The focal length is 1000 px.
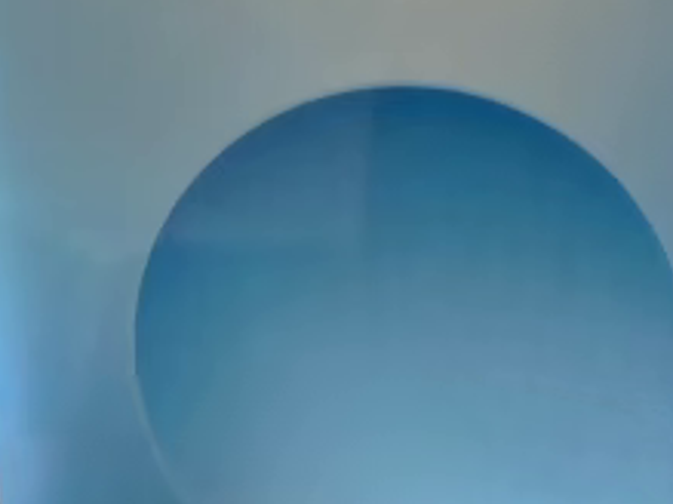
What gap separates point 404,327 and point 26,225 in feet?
0.10

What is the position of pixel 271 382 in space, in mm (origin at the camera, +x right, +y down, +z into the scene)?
(-5, 10, 79)

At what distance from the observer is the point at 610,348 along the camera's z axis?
0.07m

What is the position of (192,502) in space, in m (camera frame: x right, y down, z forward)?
(-0.012, 0.021, 0.082)

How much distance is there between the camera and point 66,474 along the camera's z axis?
3.26 inches

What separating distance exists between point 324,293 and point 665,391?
28mm

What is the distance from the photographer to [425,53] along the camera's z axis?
0.237 ft

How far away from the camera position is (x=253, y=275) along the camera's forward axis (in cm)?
7.7

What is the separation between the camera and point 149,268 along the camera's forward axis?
0.08m

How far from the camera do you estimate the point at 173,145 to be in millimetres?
76

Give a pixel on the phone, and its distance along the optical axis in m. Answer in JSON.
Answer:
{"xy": [422, 247], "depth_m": 0.076}

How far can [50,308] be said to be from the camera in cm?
8.0

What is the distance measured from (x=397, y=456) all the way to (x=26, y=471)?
31mm

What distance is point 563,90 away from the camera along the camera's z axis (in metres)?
0.07

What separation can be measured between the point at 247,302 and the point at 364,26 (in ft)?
0.07
